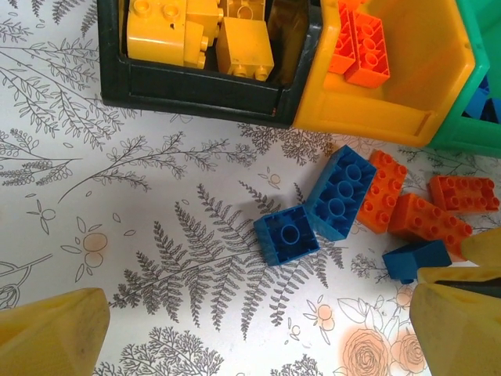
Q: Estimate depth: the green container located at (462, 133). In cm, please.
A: 24.5 centimeters
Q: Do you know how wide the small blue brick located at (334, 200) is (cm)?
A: 3.5 centimeters
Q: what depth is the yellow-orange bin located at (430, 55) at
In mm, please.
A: 238 millimeters
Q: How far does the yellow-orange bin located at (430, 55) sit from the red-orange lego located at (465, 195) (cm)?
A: 12.0 centimeters
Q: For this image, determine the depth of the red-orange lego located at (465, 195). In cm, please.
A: 25.8 centimeters
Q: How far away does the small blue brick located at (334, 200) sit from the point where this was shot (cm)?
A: 21.2 centimeters
